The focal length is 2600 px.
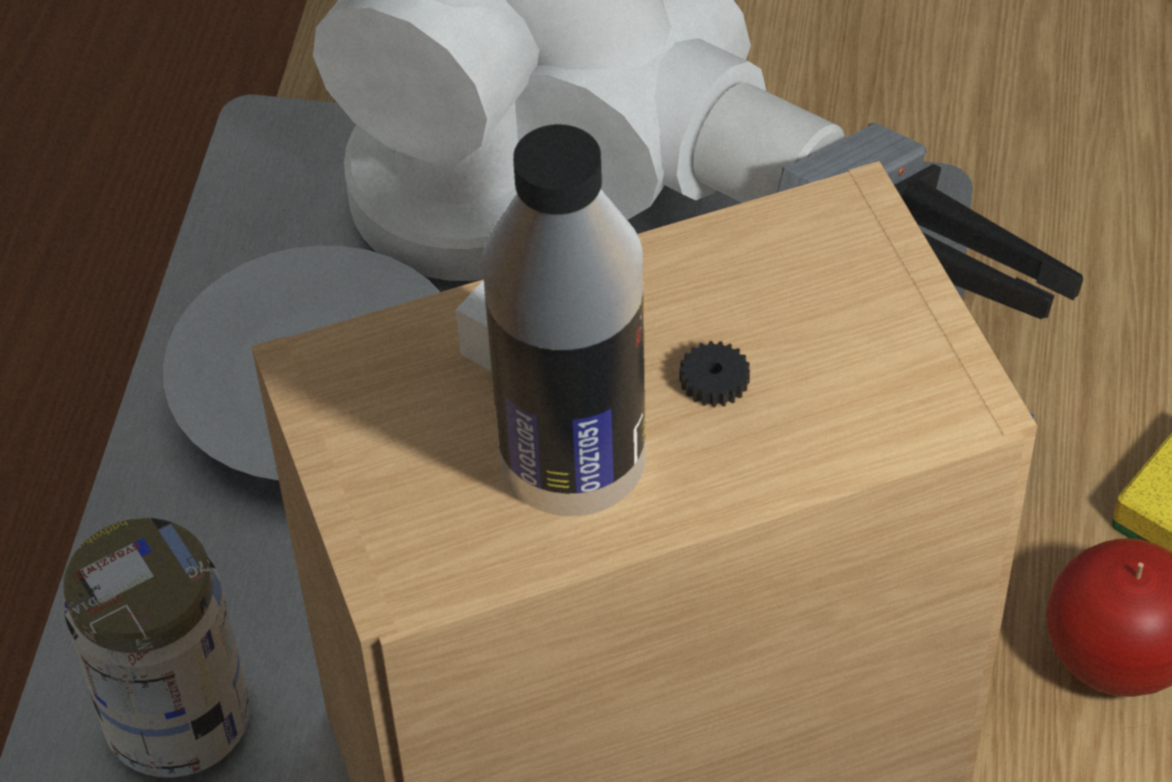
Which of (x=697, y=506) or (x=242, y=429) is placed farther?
(x=242, y=429)

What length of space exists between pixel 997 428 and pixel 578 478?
170 mm

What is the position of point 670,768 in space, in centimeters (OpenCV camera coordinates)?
(3.6, 16.3, 112.0)

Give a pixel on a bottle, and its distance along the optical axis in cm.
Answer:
[566, 331], 91.1 cm

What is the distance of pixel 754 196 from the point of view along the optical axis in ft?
4.503

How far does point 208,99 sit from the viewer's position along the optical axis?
274.7 centimetres

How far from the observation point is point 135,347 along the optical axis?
100.13 inches

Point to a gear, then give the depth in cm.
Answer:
(714,374), 103.1 cm

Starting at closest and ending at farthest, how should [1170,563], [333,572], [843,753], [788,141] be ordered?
[333,572] → [843,753] → [1170,563] → [788,141]

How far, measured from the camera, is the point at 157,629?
1166mm

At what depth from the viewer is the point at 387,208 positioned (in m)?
1.441

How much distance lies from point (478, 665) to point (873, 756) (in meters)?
0.255

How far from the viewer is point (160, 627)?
116.7 centimetres

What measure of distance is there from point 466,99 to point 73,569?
32.3 cm

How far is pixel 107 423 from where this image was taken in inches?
97.91

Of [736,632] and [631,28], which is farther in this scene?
[631,28]

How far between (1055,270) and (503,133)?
306mm

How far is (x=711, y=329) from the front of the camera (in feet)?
3.462

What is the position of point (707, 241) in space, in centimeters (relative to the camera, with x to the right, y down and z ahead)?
(5.1, -6.2, 108.4)
